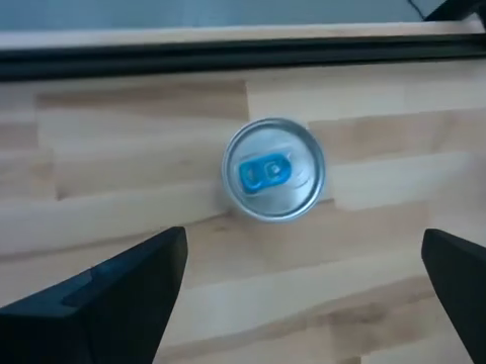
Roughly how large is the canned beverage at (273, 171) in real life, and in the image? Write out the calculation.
Physical span: about 5.2 cm
Edge pixels: (273, 118), (273, 221)
Span in the image = 221 - 118 = 103 px
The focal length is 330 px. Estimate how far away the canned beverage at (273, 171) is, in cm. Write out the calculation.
Distance = focal length * physical span / span in the image = 330 * 5.2 / 103 = 16.7 cm
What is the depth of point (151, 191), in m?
0.280
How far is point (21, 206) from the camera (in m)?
0.259
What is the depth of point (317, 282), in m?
0.300
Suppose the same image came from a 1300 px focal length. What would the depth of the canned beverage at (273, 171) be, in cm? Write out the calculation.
Distance = focal length * physical span / span in the image = 1300 * 5.2 / 103 = 65.6 cm
